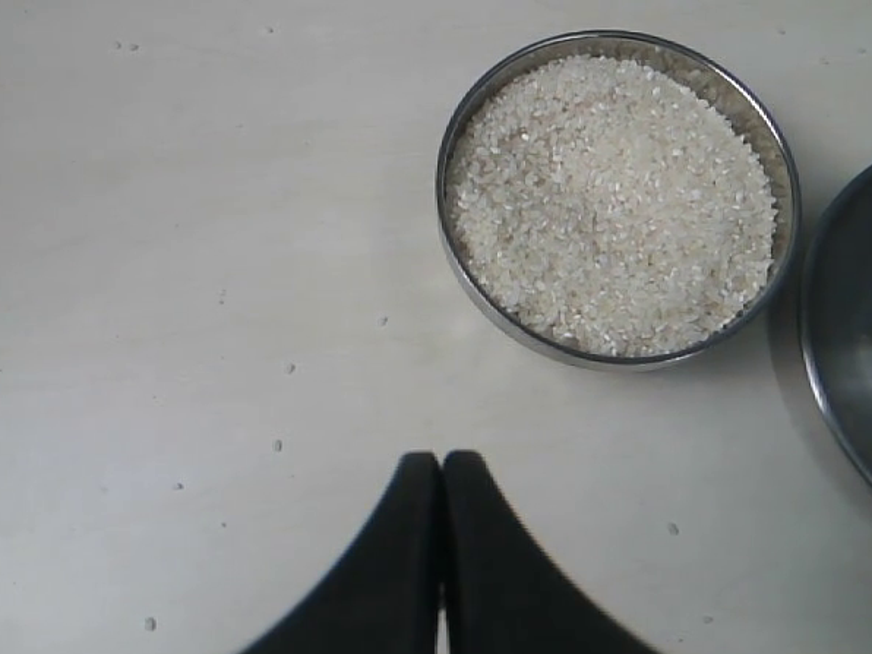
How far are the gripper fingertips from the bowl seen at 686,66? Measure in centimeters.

Approximately 24.2 cm.

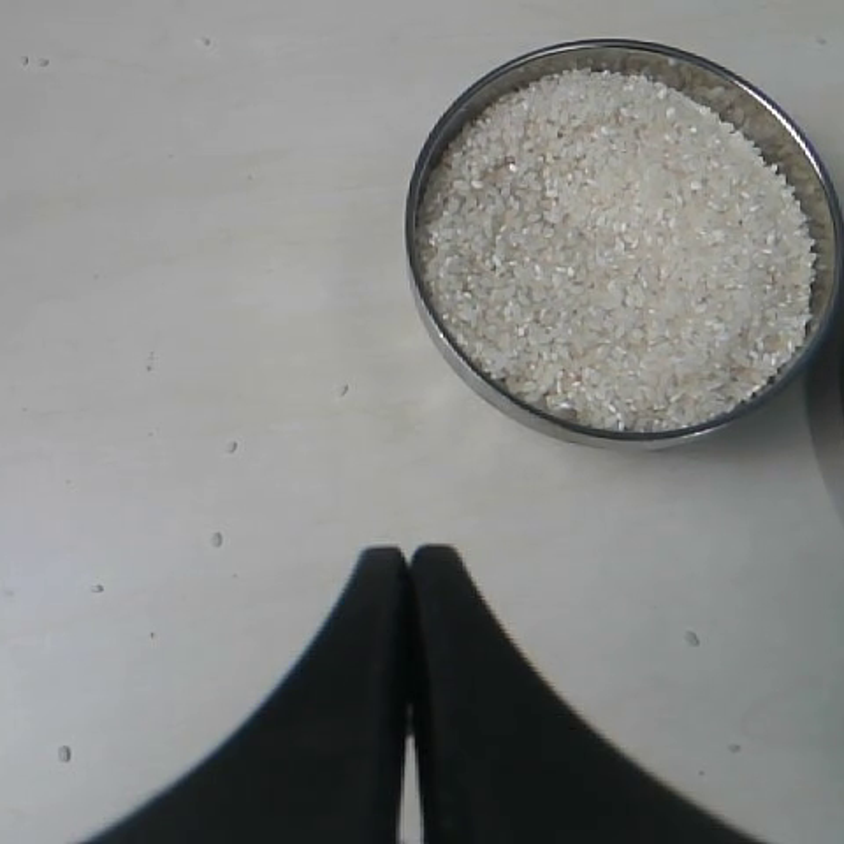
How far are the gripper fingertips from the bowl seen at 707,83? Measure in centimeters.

Approximately 24.3 cm.

